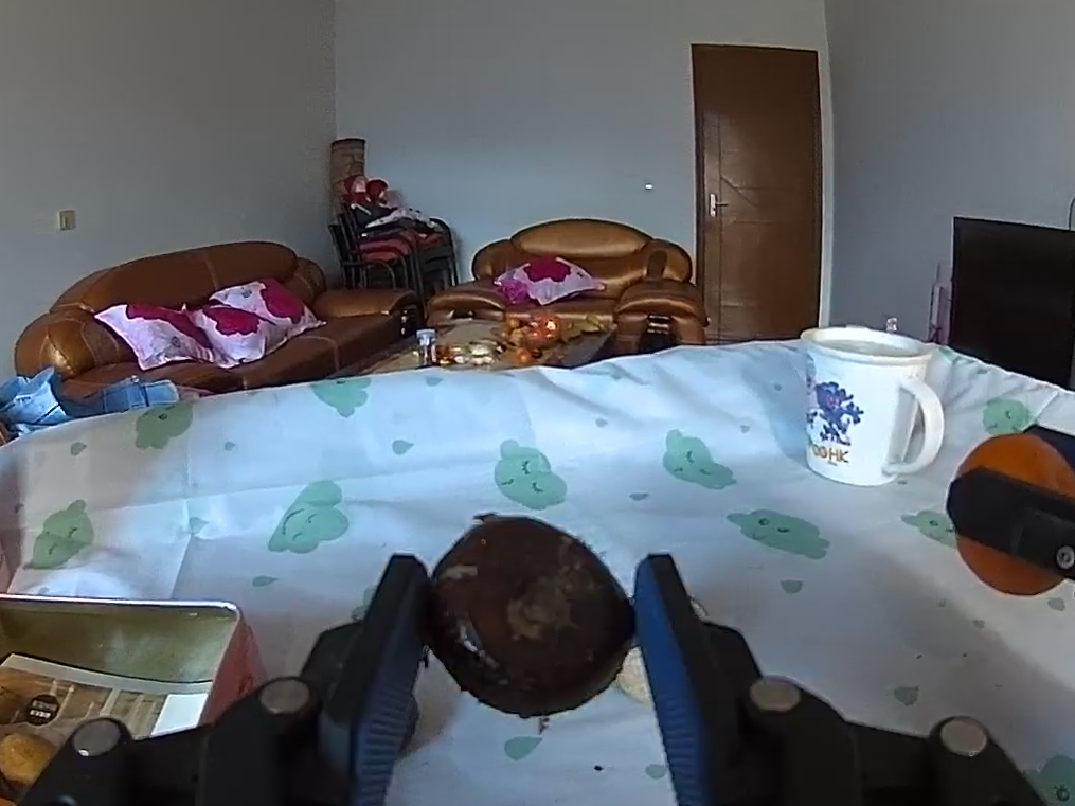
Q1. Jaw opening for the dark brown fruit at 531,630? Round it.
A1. Around 4 centimetres

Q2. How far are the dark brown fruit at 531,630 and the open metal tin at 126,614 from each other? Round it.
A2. Around 20 centimetres

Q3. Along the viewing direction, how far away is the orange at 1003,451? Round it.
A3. Around 14 centimetres

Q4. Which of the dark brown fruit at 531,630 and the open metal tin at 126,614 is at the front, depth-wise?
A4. The dark brown fruit

